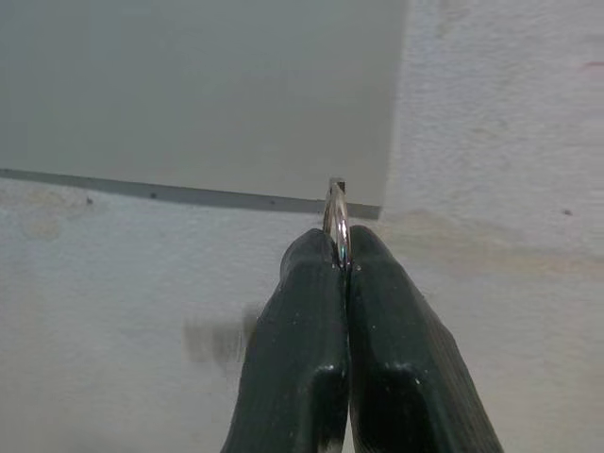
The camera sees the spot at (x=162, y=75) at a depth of 8 inches.
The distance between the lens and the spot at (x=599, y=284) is 8 inches.
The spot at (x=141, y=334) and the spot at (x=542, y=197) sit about 10 inches from each other.
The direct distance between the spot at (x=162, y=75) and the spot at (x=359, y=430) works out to 7 inches.
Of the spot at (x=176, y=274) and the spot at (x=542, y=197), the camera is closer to the spot at (x=542, y=197).
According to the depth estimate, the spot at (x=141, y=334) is 11 inches from the camera.
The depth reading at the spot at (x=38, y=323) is 12 inches.
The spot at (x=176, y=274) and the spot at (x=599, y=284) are 9 inches apart.
